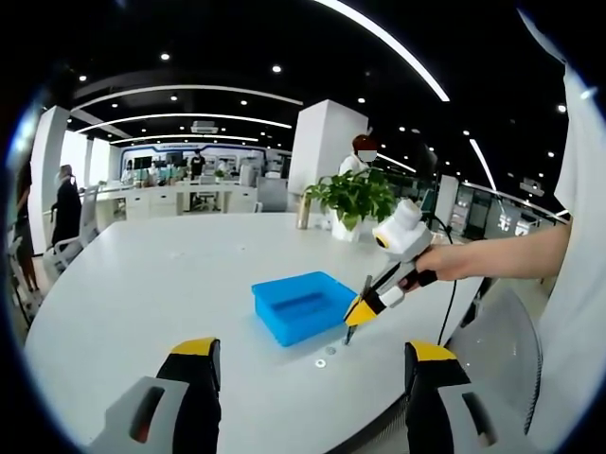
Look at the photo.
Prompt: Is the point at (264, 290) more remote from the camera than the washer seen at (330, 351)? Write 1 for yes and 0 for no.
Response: 1

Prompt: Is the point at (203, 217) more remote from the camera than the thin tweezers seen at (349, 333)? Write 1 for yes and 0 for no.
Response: 1

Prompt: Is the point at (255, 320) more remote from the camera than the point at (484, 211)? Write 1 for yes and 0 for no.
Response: 0

